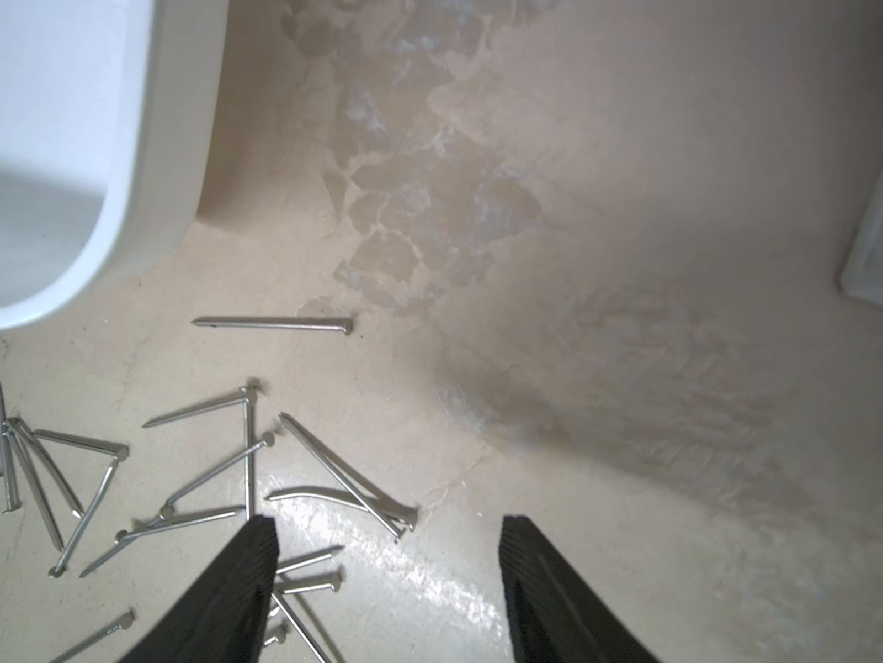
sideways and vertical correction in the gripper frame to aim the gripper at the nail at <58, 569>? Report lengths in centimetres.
In the gripper's own frame, pointing the fingers straight at the nail at <58, 569> calls for a shift of 18.7 cm left and 11.9 cm down.
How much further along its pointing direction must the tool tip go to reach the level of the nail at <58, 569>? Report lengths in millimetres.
Around 66 mm forward.
